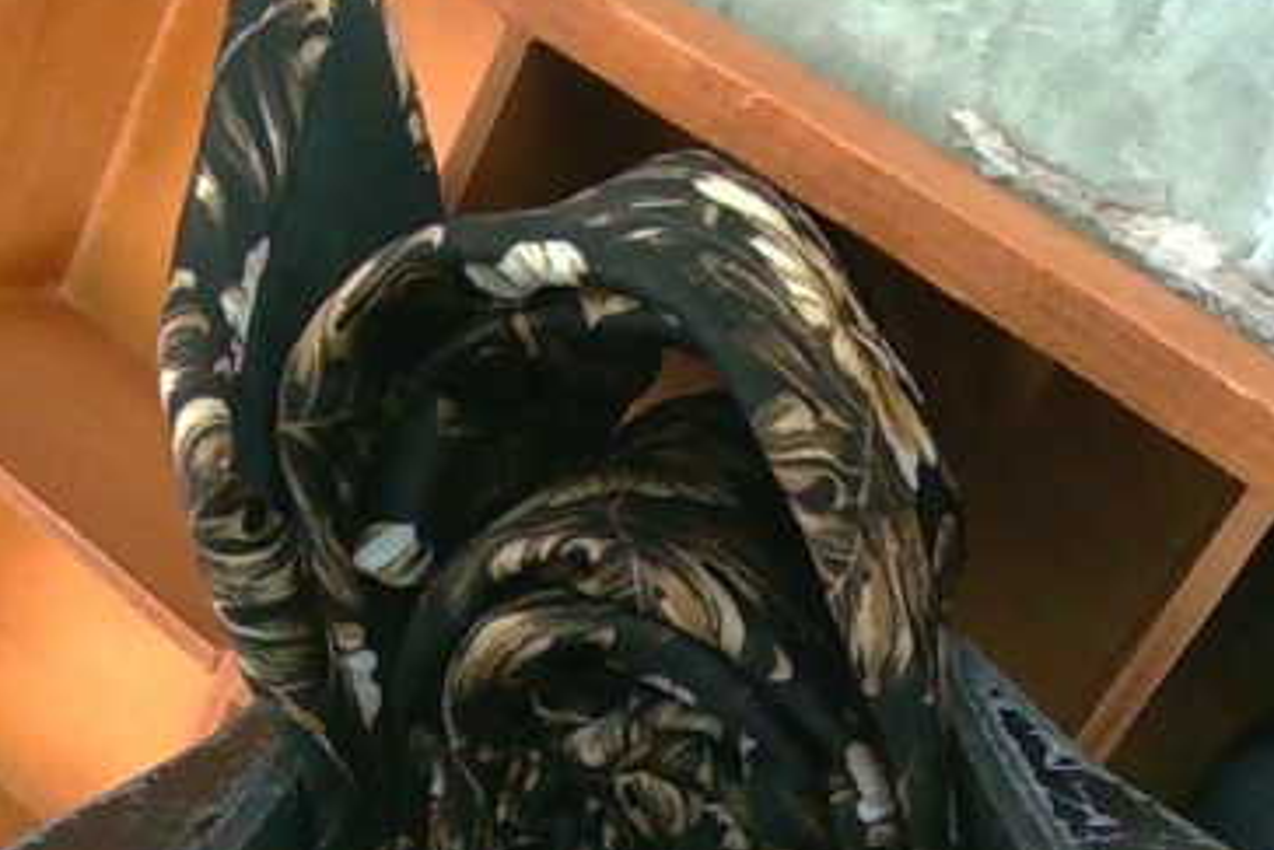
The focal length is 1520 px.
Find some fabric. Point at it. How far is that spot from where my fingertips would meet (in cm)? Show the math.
Where the fingertips would meet: at (679, 669), depth ≈ 14.9 cm
Fabric: at (586, 589), depth ≈ 10.7 cm
Forward = object depth − fingertip depth = 10.7 − 14.9 = -4.2 cm
Right of the fingertips ≈ -0.5 cm
Down from the fingertips ≈ -1.1 cm
Total distance = √(forward² + right² + down²) = √((-4.2)² + (-0.5)² + (-1.1)²) = 4.4 cm
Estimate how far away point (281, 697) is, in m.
0.105
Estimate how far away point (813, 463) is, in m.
0.102
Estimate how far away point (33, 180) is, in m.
0.222
